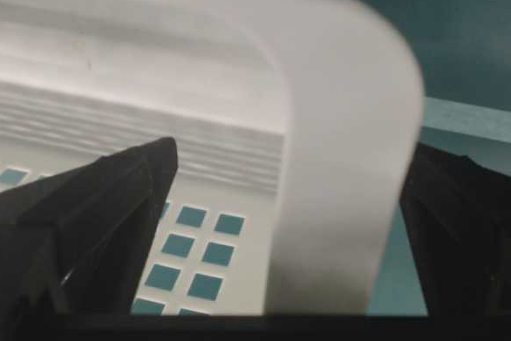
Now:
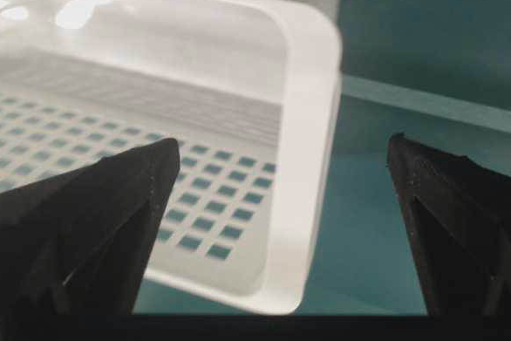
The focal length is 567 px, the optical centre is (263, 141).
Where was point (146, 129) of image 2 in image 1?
[33, 171]
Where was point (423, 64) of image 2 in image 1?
[463, 57]
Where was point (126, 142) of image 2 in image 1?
hidden
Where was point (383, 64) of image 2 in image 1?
hidden
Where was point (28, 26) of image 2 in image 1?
out of view
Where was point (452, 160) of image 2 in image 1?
on the gripper
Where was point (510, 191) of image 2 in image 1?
on the gripper
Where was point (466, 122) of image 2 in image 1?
out of view
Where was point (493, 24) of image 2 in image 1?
out of view
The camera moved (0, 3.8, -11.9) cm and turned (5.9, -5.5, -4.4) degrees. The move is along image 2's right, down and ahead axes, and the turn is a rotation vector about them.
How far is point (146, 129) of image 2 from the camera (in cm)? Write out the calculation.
In image 1: (33, 171)
Lens distortion: small
Corrected for the turn = (33, 171) rotated by (-5.9, 5.5, 4.4) degrees = (89, 213)
Parallax in y = 213 - 129 = 84 px
Pixels from centre = 213 - 141 = 72 px
Depth = (focal length * move down - pixels from centre * move ahead) / parallax = (567 * 3.8 - 72 * (-11.9)) / 84 = (2154.6 - (-856.8)) / 84 = 3011.4 / 84 = 35.9 cm
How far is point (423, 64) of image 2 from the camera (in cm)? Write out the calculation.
In image 1: (463, 57)
Lens distortion: small
Corrected for the turn = (463, 57) rotated by (-5.9, 5.5, 4.4) degrees = (528, 132)
Parallax in x = 528 - 423 = 105 px
Pixels from centre = 528 - 263 = 265 px
Depth = (focal length * move right - pixels from centre * move ahead) / parallax = (567 * 0 - 265 * (-11.9)) / 105 = (0 - (-3153.5)) / 105 = 3153.5 / 105 = 30.0 cm
